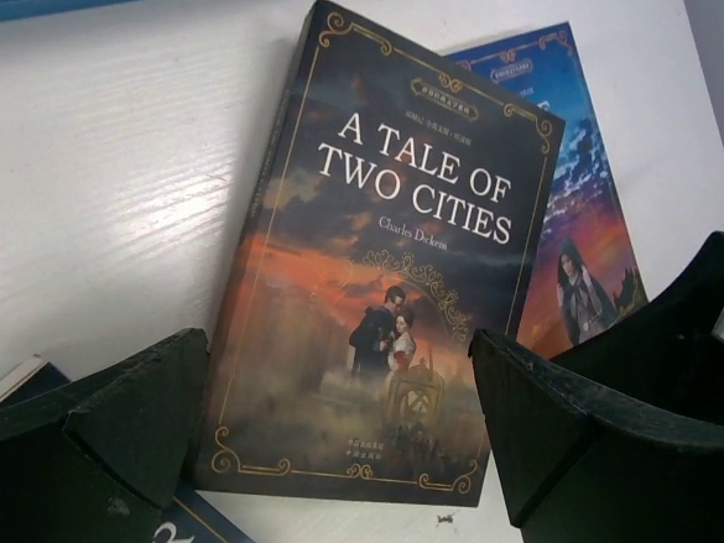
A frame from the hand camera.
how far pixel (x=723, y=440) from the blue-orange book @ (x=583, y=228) approx 0.280 m
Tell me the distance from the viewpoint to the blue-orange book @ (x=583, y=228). About 0.316 m from the camera.
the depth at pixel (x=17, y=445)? 0.067 m.
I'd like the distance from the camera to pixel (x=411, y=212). 0.220 m or so.
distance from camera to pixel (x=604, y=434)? About 0.071 m.
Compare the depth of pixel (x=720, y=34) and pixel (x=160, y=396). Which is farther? I'd go with pixel (x=720, y=34).
